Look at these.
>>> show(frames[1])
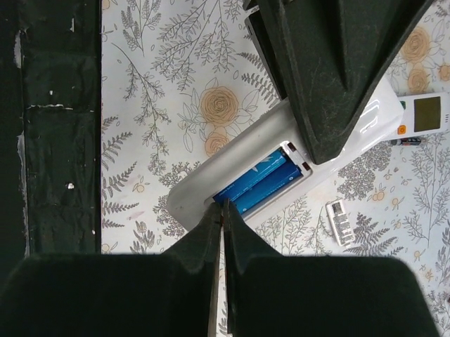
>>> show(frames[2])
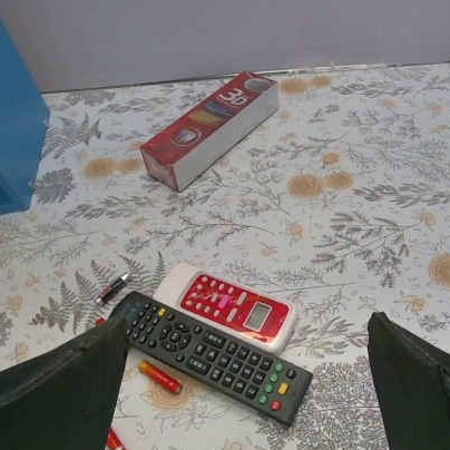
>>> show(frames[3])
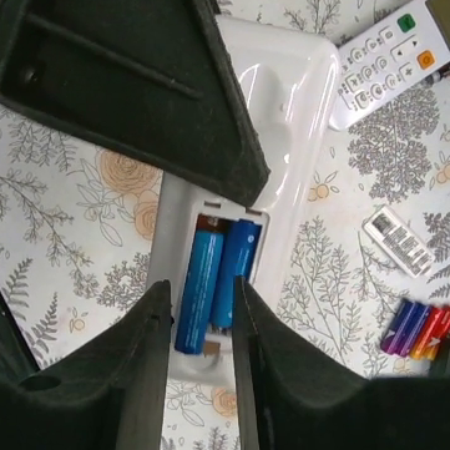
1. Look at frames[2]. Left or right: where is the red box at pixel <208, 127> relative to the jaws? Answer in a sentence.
The side of the gripper that the red box at pixel <208, 127> is on is the left.
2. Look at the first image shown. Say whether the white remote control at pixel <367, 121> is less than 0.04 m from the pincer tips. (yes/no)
No.
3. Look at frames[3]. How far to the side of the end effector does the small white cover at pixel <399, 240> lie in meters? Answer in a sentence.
Measured left/right from the fingertips, the small white cover at pixel <399, 240> sits 0.139 m to the right.
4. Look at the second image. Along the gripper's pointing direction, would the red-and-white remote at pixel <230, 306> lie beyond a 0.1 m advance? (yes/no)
Yes.
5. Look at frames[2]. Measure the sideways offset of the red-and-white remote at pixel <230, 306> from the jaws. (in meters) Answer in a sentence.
To be in line with the red-and-white remote at pixel <230, 306>, the fingertips should slide 0.018 m to the left.
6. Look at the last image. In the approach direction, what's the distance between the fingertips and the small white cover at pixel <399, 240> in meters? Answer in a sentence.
The forward offset of the small white cover at pixel <399, 240> from the gripper's fingertips along the approach axis is 0.138 m.
